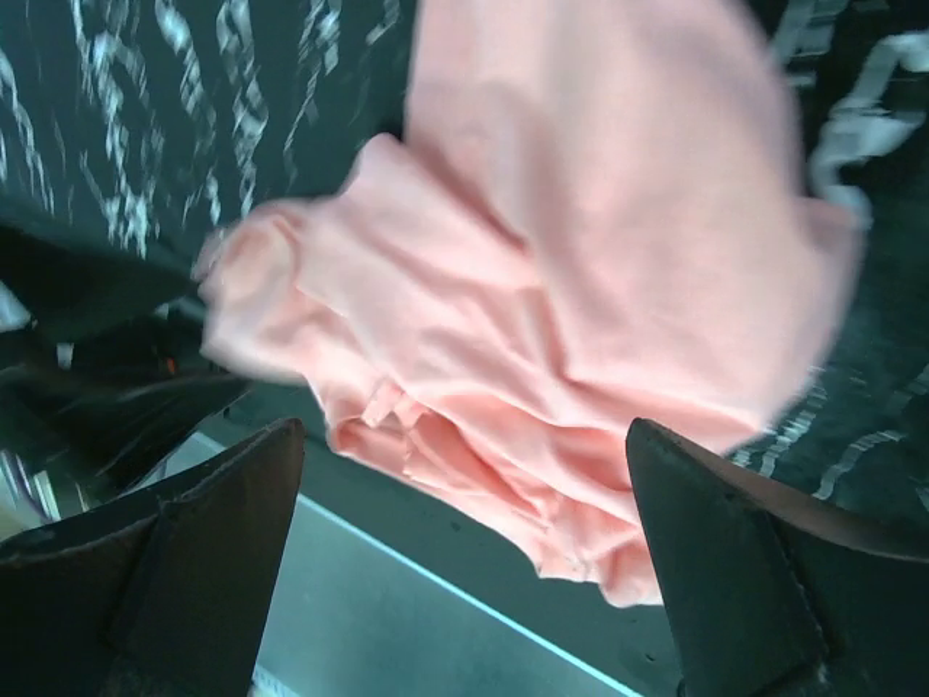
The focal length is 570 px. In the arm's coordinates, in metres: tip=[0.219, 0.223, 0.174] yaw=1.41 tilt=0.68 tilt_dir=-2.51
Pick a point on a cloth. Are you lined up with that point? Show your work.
Cloth: at (585, 250)
Going straight down, the gripper lands at: (601, 304)
Offset right in the image ≈ -0.011 m
Offset up in the image ≈ 0.020 m
Image right, in the arm's axes = (cos(yaw), sin(yaw)) = (cos(1.41), sin(1.41)) = (0.160, 0.987)
Image up, in the arm's axes = (-sin(yaw), cos(yaw)) = (-0.987, 0.160)
Move = offset right × image right + offset up × image up = -0.011 × (0.160, 0.987) + 0.020 × (-0.987, 0.160) = (-0.022, -0.008) m
Target = tip + move = (0.219, 0.223) + (-0.022, -0.008) = (0.197, 0.215) m
Distance to move = √((-0.022)² + (-0.008)²) = 0.023 m
Lined up (within 0.02 m)? 0.023 ≥ 0.02, so no
